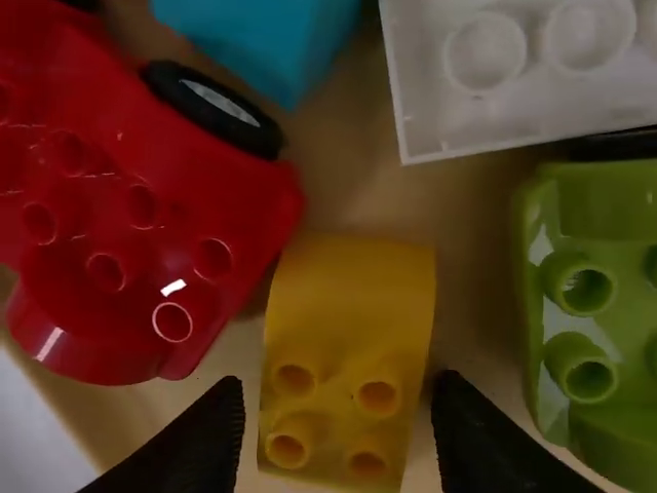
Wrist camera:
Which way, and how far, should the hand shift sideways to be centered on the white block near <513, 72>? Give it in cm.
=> Right: 2.5 cm
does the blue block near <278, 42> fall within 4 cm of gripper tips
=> No
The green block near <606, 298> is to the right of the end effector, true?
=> Yes
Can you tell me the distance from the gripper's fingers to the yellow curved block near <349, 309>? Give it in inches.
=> 1.2 in
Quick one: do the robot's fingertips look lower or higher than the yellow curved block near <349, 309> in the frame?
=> Lower
